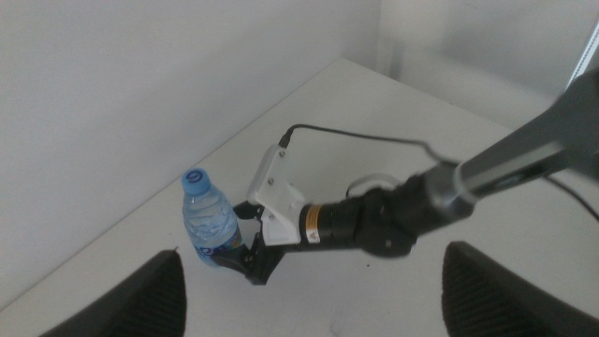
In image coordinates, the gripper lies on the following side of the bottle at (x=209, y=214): right.
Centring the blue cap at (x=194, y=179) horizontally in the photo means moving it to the right.
